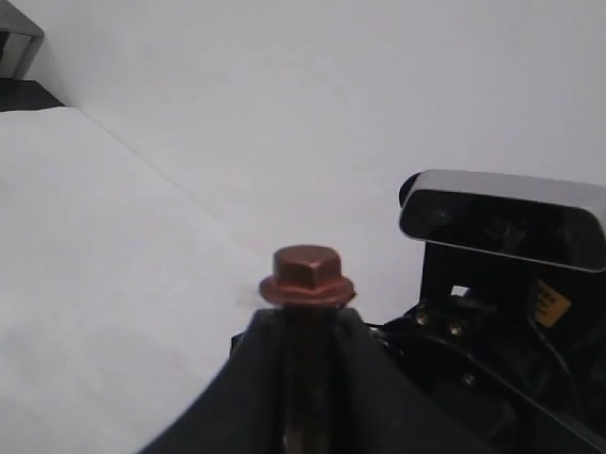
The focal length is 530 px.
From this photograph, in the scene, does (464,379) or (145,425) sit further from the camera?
(145,425)

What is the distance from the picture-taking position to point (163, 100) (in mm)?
676

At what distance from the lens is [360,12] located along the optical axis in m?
0.577

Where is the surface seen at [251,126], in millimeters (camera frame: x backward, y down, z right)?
(-652, -126, -65)

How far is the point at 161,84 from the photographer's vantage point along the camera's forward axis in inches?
26.36

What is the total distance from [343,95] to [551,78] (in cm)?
22.0

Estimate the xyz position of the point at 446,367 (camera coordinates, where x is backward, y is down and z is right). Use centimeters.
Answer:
(-19.9, 5.2, 5.3)

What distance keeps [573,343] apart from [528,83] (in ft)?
1.306

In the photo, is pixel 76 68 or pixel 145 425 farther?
pixel 76 68

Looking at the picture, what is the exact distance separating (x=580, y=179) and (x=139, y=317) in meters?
0.476

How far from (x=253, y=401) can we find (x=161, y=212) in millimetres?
599

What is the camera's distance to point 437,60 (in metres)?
0.569

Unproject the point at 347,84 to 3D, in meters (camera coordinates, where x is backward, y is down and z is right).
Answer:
(-0.604, -0.165, 0.051)

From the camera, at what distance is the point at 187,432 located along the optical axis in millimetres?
72

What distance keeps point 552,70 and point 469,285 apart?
411 mm

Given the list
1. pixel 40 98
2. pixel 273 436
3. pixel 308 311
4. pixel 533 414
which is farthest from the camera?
pixel 40 98

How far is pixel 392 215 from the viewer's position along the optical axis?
25.01 inches

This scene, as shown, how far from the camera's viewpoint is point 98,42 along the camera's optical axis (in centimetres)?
67.7

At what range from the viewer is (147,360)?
0.475 metres

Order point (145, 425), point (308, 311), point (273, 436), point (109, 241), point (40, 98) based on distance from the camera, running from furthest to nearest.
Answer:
1. point (40, 98)
2. point (109, 241)
3. point (145, 425)
4. point (308, 311)
5. point (273, 436)

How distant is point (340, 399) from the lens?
0.091 m

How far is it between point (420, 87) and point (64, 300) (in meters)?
0.421

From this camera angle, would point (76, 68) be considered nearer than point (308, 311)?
No
